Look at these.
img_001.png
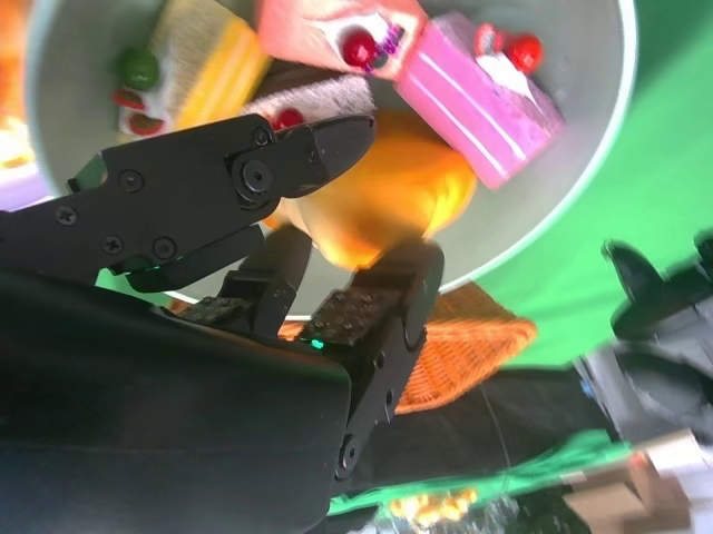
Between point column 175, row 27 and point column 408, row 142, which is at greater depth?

Point column 408, row 142

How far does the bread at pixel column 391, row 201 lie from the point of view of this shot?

0.162 metres

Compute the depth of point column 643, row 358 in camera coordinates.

0.192 metres

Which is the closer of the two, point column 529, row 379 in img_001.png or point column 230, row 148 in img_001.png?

Point column 230, row 148 in img_001.png

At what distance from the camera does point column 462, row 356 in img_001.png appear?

0.404 metres

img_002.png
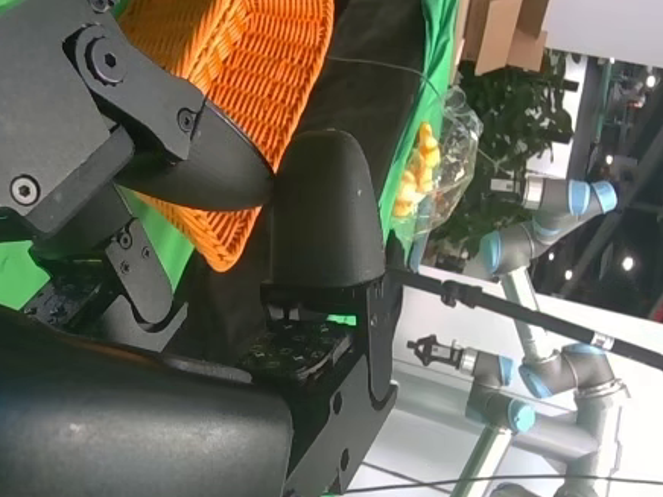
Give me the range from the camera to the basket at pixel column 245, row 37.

0.551 metres

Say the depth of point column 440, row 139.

1.211 metres

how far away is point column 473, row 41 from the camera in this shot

2.341 metres

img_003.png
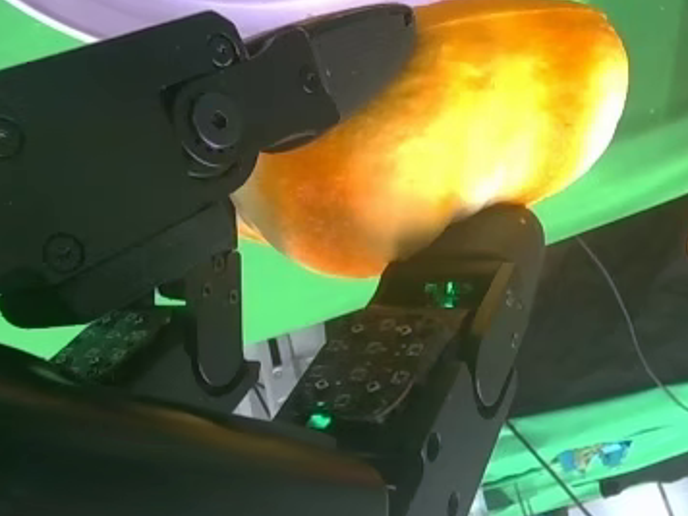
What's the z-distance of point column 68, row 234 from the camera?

0.105 metres

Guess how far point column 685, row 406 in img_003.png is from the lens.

0.806 metres

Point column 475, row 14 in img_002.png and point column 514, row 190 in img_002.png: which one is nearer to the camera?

Point column 514, row 190 in img_002.png

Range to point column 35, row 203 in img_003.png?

0.101 metres

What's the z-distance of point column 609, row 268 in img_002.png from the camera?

5.757 metres

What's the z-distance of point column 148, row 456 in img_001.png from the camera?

0.066 metres

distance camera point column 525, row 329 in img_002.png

1.709 metres

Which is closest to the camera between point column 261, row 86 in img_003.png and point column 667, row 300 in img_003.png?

Point column 261, row 86 in img_003.png

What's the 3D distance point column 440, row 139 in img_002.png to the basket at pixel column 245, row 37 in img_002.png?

0.725 metres

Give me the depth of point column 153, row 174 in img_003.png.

0.112 metres

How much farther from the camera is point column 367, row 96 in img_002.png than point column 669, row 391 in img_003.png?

0.354 metres

